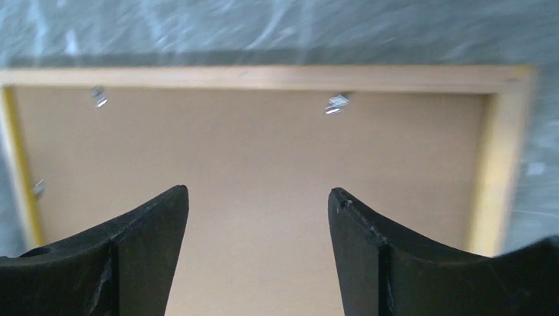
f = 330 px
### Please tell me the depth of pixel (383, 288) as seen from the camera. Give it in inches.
3.1 in

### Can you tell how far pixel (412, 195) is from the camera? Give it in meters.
0.227 m

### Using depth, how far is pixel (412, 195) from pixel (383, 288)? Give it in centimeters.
16.4 cm

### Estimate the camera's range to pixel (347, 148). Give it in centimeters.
23.3 cm

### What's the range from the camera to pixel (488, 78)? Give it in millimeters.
196 mm

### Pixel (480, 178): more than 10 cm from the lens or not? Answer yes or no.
yes

